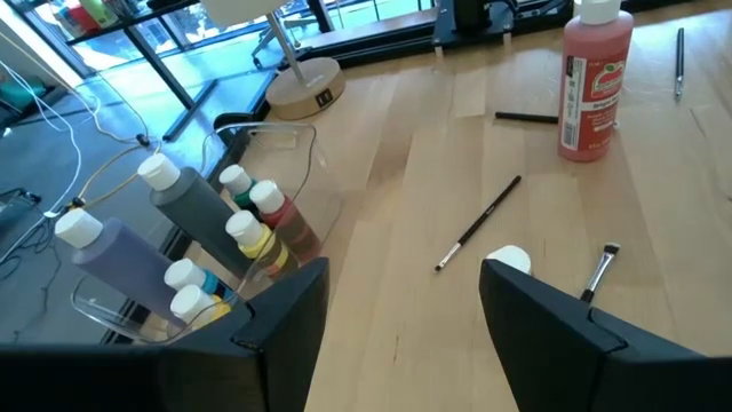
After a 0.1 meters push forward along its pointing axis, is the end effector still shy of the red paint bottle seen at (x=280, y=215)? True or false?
true
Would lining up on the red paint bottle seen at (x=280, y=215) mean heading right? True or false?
false
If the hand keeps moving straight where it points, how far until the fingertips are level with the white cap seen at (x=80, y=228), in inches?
approx. 7.3 inches
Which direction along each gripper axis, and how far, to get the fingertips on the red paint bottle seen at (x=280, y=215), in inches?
left 3.9 inches, then down 3.0 inches, then forward 9.7 inches
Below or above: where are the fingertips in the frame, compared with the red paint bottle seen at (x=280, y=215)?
below
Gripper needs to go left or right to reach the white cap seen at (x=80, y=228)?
left
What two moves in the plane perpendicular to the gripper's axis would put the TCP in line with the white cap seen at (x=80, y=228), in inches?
left 10.0 inches, then down 2.5 inches
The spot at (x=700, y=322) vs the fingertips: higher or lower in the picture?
lower
